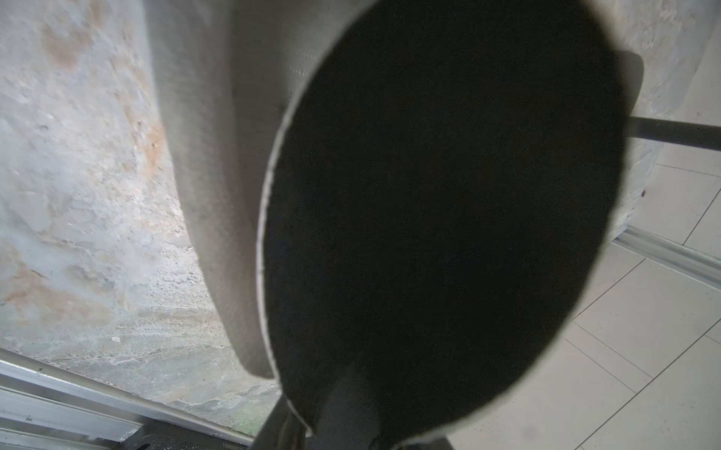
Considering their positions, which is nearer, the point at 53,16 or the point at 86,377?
the point at 53,16

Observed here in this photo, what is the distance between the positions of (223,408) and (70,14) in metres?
0.278

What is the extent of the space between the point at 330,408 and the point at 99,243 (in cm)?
16.1

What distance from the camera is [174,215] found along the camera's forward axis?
15.1 cm

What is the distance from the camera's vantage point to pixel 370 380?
6.5 cm

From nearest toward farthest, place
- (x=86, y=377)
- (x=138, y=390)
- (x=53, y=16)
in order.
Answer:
1. (x=53, y=16)
2. (x=86, y=377)
3. (x=138, y=390)

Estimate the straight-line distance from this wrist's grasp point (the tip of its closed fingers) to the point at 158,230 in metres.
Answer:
0.138

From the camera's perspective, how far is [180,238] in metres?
0.158

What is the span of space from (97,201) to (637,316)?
0.706 meters

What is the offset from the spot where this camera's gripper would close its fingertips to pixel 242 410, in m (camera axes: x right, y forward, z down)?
(-0.110, 0.165, 0.114)

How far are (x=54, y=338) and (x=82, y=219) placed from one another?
0.261 ft

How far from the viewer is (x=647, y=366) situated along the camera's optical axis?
1.275 ft

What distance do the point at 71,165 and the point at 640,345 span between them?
69.3cm

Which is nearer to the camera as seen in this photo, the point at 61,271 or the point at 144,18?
the point at 144,18

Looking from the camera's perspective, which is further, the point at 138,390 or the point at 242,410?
the point at 242,410

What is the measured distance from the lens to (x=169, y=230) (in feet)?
0.503

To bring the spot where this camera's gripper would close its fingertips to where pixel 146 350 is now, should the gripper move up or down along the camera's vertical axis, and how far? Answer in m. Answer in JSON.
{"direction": "down", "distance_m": 0.025}

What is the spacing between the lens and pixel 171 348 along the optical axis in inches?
7.54

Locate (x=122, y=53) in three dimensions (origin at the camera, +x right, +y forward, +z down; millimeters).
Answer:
(-100, 112, -77)

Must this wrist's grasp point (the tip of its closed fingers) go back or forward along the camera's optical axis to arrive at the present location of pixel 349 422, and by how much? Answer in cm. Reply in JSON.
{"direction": "back", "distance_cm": 3.3}

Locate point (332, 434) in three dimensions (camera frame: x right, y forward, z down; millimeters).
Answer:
(-4, 65, 47)

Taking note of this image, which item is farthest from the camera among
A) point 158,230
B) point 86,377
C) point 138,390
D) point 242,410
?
point 242,410

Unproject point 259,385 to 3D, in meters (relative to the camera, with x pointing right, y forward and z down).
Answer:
(-0.089, 0.253, 0.137)

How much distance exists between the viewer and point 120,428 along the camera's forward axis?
204 mm

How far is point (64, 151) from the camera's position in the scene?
11.9cm

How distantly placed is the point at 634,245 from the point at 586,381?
0.312 m

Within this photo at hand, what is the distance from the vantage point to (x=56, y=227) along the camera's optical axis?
0.130 meters
